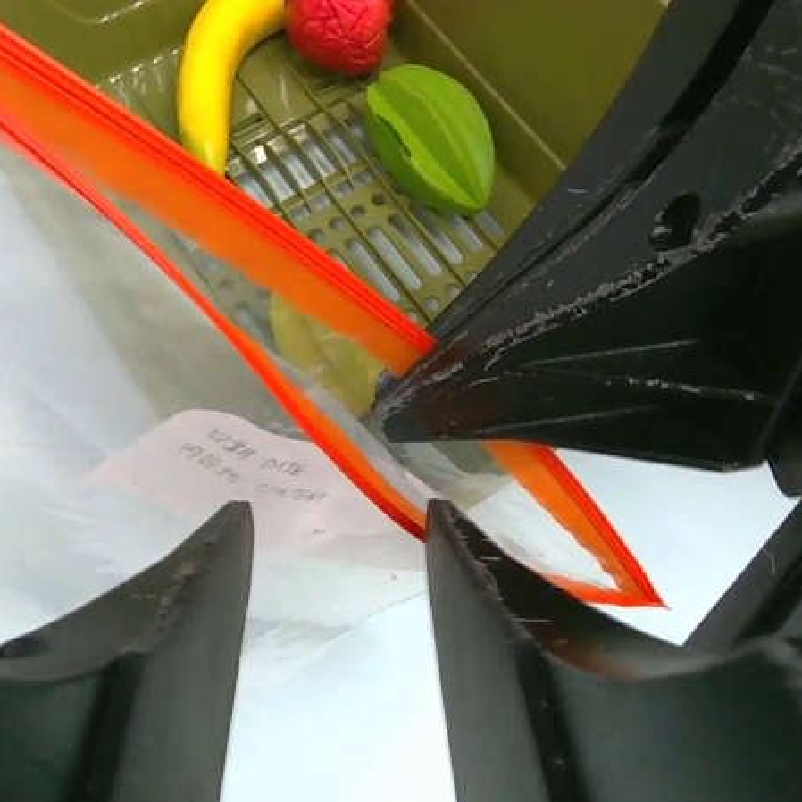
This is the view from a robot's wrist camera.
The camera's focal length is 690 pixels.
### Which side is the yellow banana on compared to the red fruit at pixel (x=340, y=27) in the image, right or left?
Left

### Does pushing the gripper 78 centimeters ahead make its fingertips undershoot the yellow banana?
No

